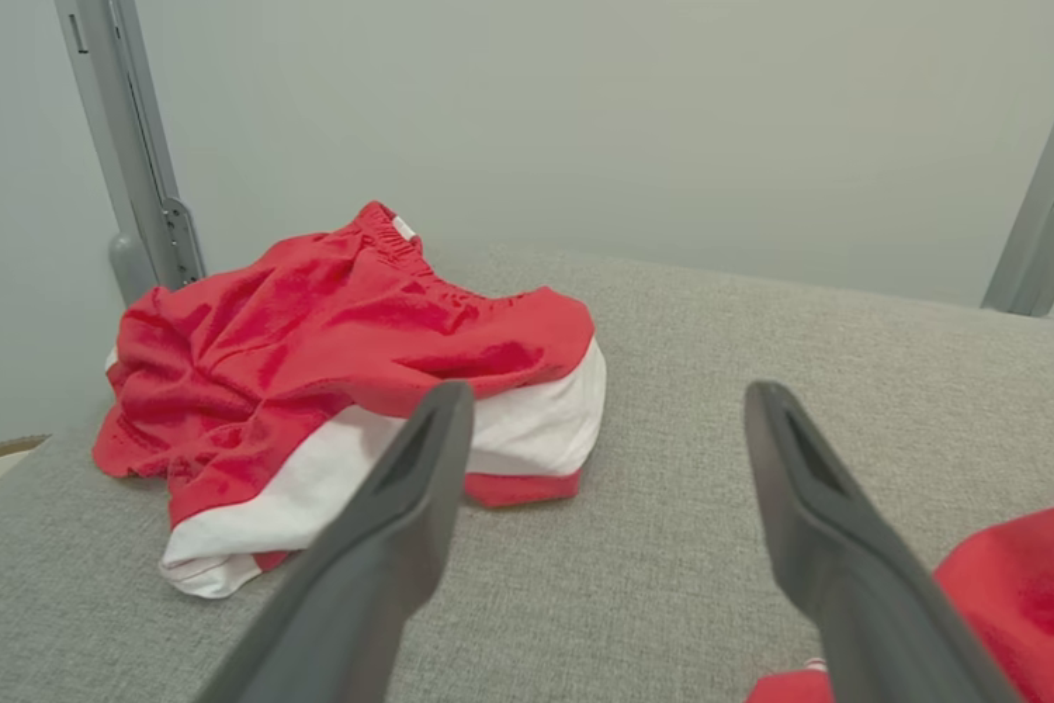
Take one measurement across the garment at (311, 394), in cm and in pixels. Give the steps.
True size ≈ 21.8 cm
Edges: (95, 457), (589, 315)
Apparent size = √((589 − 95)² + (457 − 315)²) = 514 px
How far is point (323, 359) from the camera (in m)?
0.26
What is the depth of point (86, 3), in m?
0.64
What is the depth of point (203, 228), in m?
0.86
